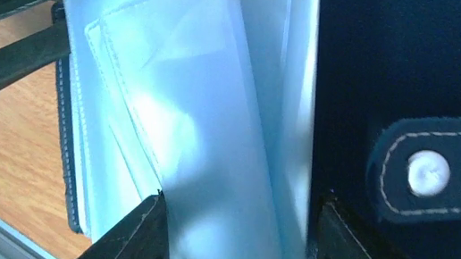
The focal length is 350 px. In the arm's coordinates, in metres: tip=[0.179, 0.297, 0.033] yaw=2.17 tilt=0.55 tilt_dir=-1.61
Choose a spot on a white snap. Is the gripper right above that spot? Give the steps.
White snap: pixel (427, 173)
Going straight down, the gripper lands at: (243, 213)
Offset right in the picture ≈ 0.043 m
Offset up in the picture ≈ 0.020 m
Picture right, in the arm's axes = (cos(yaw), sin(yaw)) = (cos(2.17), sin(2.17)) = (-0.564, 0.826)
Picture up, in the arm's axes = (-sin(yaw), cos(yaw)) = (-0.826, -0.564)
Move = offset right × picture right + offset up × picture up = 0.043 × (-0.564, 0.826) + 0.020 × (-0.826, -0.564) = (-0.041, 0.024) m
New position = tip + move = (0.179, 0.297) + (-0.041, 0.024) = (0.138, 0.321) m
Length of the move = √((-0.041)² + 0.024²) = 0.048 m
Lined up (within 0.02 m)? 0.048 ≥ 0.02, so no
